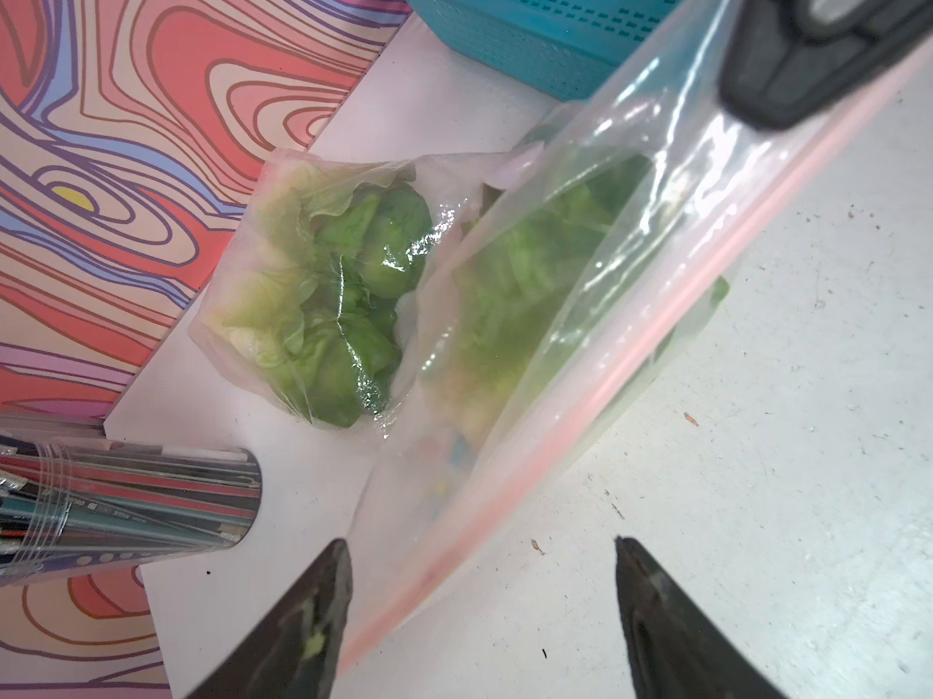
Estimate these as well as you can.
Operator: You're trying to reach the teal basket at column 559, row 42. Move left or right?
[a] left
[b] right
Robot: [b] right
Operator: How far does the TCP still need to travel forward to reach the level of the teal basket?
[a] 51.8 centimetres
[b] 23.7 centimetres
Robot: [b] 23.7 centimetres
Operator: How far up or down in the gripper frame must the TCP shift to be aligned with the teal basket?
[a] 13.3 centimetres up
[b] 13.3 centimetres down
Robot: [a] 13.3 centimetres up
